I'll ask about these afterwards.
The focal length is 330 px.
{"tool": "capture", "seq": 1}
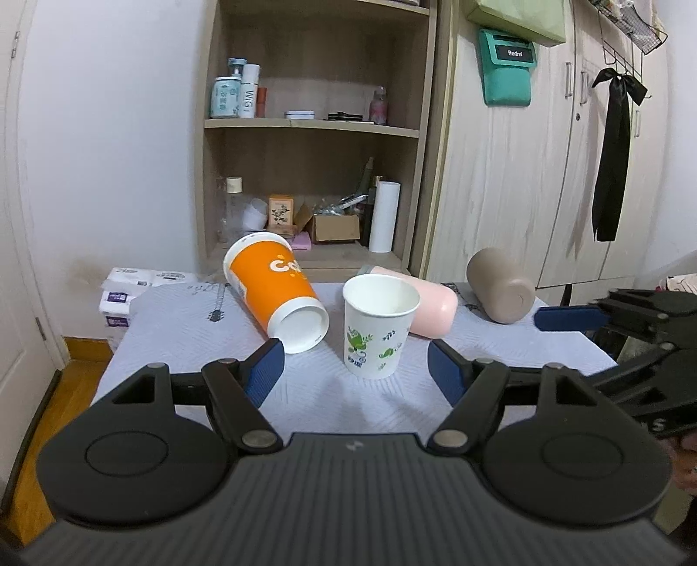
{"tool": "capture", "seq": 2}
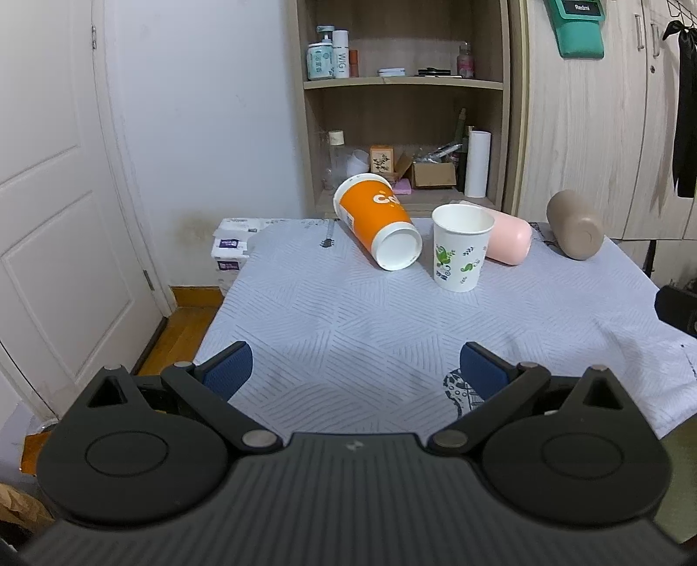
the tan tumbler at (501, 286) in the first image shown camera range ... 37.8 cm.
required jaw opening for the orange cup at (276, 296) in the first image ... 6.9 cm.
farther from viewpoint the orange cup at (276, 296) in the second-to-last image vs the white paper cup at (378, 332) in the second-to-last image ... The orange cup.
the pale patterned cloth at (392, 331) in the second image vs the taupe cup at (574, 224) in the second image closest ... The pale patterned cloth.
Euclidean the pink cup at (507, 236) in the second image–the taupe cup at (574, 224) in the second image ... 11.4 cm.
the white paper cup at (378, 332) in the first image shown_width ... 5.6 cm.
